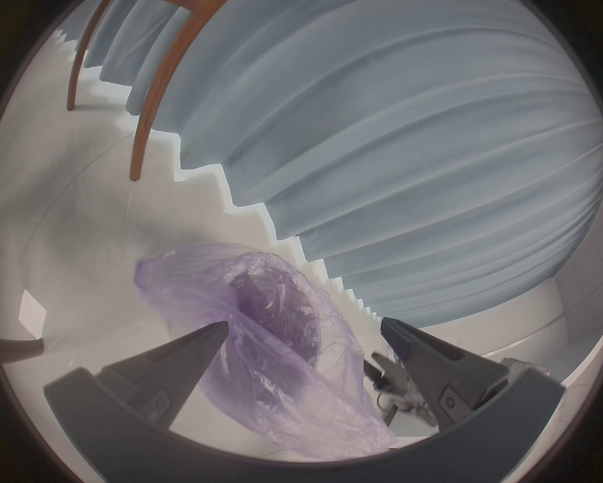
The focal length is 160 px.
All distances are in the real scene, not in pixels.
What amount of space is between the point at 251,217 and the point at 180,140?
0.351m

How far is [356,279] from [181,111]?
1.045 metres

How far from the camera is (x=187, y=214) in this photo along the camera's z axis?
0.378m

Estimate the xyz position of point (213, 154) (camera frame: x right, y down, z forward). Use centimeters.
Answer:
(-24.8, -24.7, 38.9)

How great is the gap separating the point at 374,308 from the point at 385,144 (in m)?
1.266

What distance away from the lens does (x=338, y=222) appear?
594 millimetres

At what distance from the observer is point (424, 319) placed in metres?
1.474

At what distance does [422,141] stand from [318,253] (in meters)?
0.523

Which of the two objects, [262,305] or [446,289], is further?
[446,289]

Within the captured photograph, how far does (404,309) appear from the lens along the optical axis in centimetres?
123.9

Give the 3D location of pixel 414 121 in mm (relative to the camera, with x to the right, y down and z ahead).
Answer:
(290, -311, 304)

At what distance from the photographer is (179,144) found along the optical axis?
1.215 feet

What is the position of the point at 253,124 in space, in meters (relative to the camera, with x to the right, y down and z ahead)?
(-0.122, -0.301, 0.353)

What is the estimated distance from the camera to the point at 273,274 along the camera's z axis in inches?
9.62

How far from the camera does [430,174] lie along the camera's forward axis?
0.323 metres

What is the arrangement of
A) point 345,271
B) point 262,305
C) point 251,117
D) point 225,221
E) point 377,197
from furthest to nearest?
point 345,271 > point 225,221 > point 377,197 > point 251,117 > point 262,305

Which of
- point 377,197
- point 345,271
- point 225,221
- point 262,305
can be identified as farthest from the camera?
point 345,271

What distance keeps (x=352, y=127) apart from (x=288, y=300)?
1.179ft

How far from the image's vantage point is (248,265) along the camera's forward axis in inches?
8.17

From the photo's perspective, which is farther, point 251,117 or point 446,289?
point 446,289

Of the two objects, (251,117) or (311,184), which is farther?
(311,184)

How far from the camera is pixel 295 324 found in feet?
0.916

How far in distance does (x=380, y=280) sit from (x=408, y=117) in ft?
2.587
